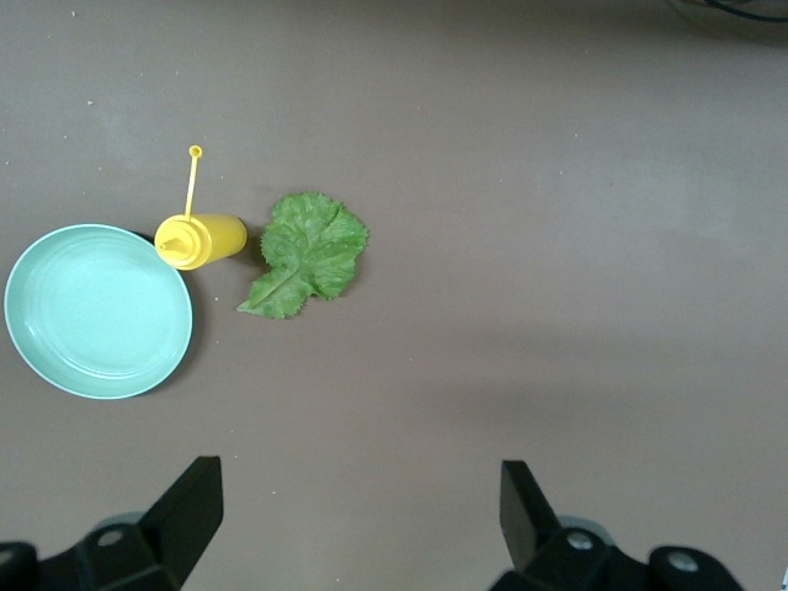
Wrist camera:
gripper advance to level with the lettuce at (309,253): 15.2 inches
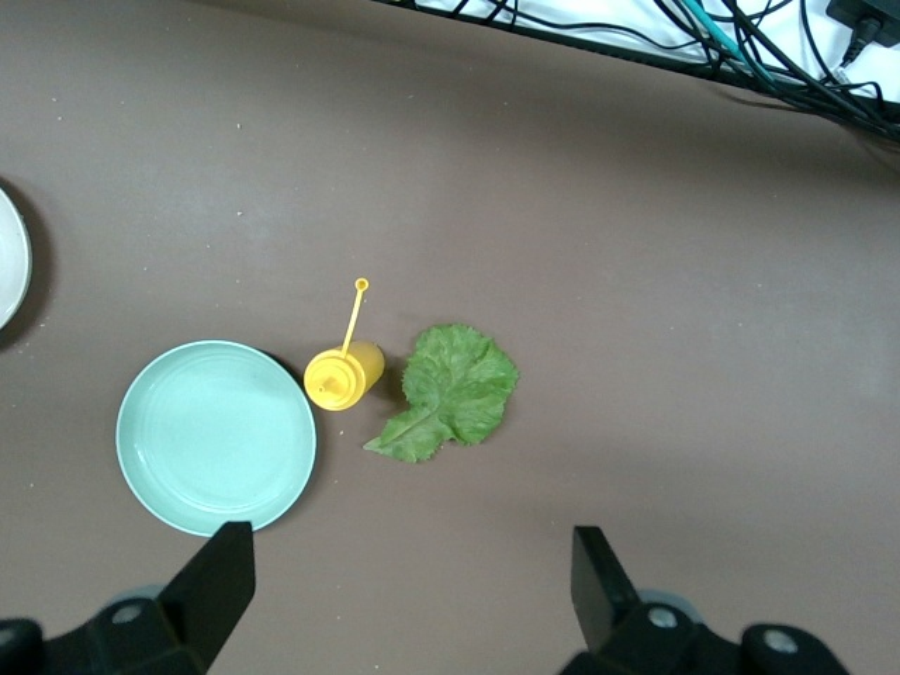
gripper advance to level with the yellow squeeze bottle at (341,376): 9.8 inches
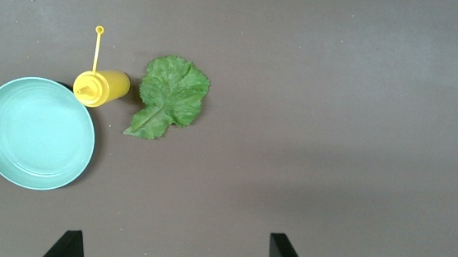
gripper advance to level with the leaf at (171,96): 15.4 inches
